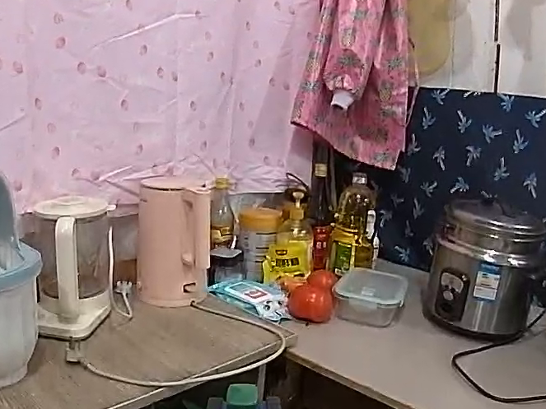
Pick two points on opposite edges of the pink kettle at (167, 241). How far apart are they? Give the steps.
Physical size ≈ 14.5 cm
Edges: (137, 241), (209, 242)
Apparent size = √((209 − 137)² + (242 − 241)²) = 72 px
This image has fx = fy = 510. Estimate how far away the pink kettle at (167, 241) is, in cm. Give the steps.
Distance from the camera = focal length × physical size ÷ apparent size = 510 × 14.5 ÷ 72 = 102.7 cm
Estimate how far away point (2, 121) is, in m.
0.78
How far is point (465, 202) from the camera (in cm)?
104.5
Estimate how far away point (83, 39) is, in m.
0.85
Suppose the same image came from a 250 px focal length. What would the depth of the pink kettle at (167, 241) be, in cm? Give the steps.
Distance from the camera = focal length × physical size ÷ apparent size = 250 × 14.5 ÷ 72 = 50.3 cm
